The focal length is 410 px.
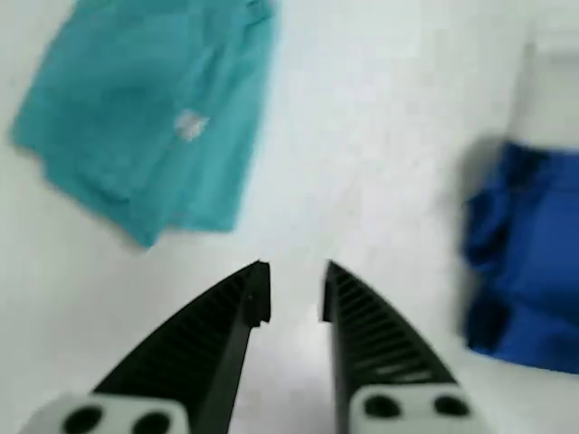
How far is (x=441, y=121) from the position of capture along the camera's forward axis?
0.842 feet

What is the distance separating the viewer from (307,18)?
264 mm

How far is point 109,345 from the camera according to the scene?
0.279m

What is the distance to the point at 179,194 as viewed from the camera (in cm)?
25.6

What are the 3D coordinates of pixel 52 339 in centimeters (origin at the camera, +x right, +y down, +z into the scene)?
(-16.4, 8.5, 28.4)

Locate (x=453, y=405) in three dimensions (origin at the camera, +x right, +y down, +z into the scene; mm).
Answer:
(30, 35, 75)

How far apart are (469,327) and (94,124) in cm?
26.7

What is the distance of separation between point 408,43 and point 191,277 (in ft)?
0.674

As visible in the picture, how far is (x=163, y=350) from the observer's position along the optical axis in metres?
0.093

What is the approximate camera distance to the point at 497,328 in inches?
9.73

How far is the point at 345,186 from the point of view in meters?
0.263

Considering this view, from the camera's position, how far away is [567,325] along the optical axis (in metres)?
0.237

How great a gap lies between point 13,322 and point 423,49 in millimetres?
332

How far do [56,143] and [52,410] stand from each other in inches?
9.36

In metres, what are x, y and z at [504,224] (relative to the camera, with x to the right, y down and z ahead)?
(0.127, 0.005, 0.243)

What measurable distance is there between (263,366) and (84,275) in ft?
0.451

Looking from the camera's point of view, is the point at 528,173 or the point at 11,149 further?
the point at 11,149

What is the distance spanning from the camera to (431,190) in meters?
0.258

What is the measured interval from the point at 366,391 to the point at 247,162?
0.666 feet
